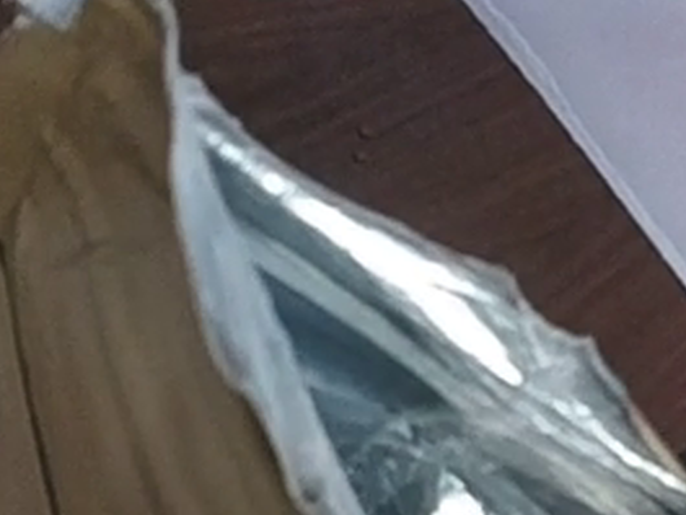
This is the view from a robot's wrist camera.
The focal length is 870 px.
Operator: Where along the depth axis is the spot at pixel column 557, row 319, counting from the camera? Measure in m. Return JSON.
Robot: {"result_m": 0.536}
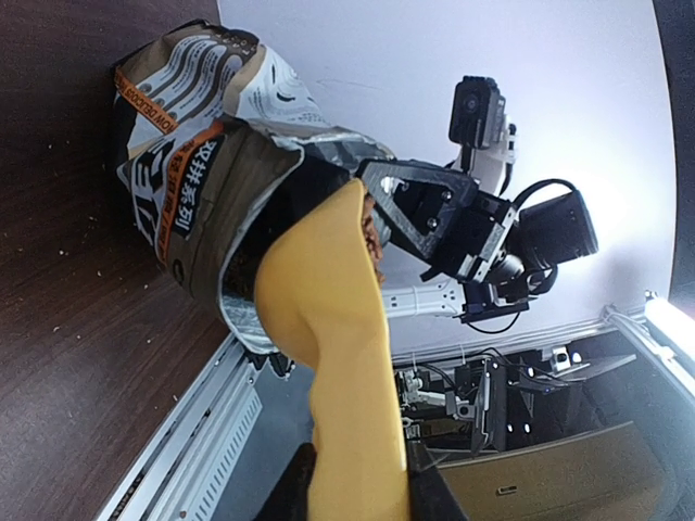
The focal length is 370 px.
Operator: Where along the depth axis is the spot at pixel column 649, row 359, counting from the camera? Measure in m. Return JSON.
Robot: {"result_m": 0.545}
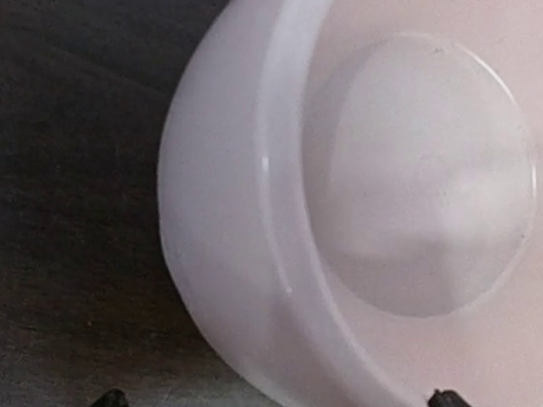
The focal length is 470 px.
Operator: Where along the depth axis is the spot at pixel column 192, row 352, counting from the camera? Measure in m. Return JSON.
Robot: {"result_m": 0.122}
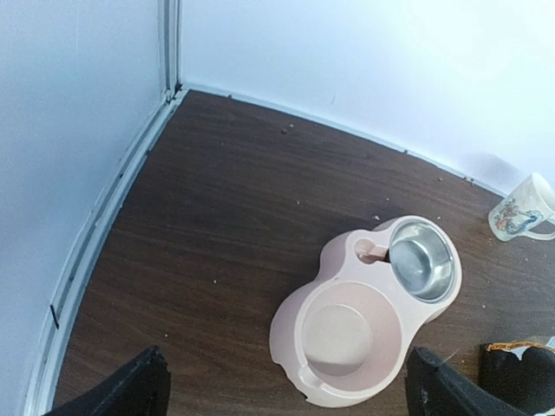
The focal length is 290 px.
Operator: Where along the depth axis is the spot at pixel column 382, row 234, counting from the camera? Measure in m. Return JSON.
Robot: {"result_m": 0.361}
